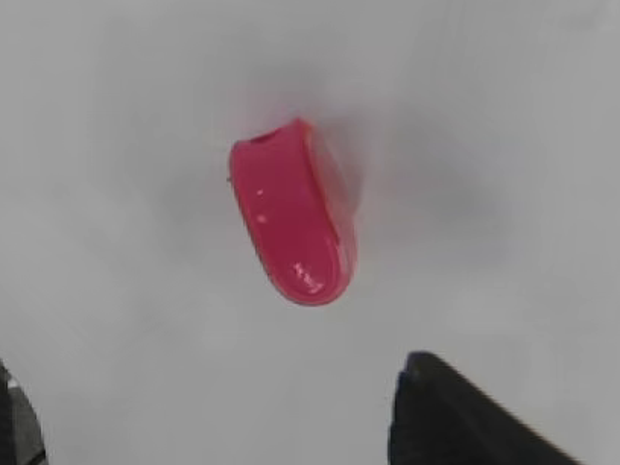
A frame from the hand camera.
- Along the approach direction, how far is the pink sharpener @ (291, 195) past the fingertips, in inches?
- 1.9 in in the pointing direction.
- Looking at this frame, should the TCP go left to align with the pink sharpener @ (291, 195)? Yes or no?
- No.
